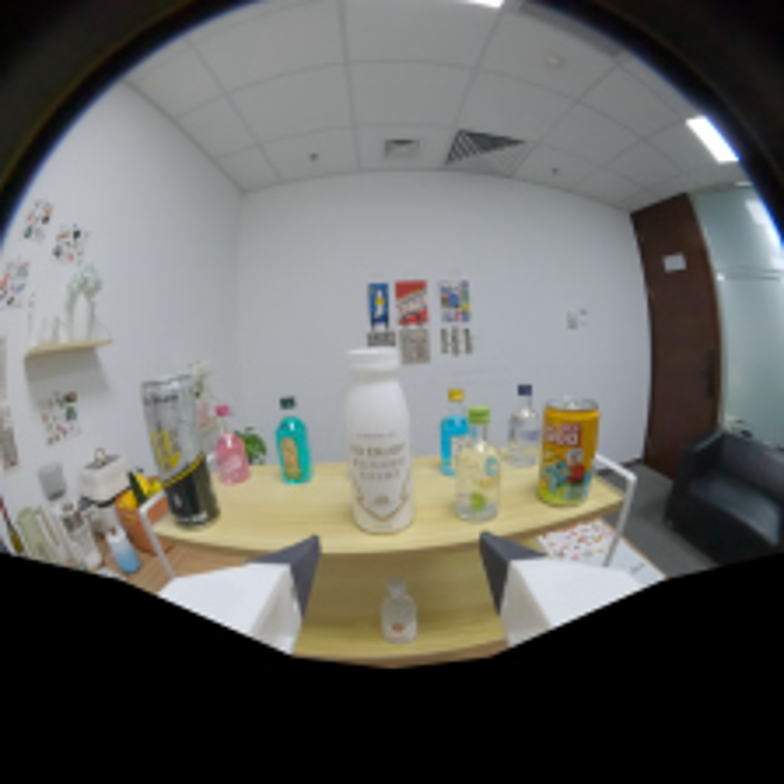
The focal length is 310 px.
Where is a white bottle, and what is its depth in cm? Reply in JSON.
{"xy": [376, 411], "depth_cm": 22.1}
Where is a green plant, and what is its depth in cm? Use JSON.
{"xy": [253, 446], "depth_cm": 140.9}
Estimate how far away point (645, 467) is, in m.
2.20
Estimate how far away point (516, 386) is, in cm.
211.3
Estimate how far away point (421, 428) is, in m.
2.13
